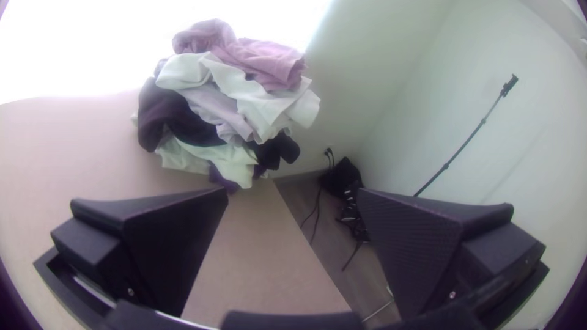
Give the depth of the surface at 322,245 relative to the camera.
1.29 m
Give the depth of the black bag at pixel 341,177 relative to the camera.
1.67 m
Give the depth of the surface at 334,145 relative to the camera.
1.51 m
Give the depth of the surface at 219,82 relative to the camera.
0.28 m
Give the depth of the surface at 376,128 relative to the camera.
1.60 m
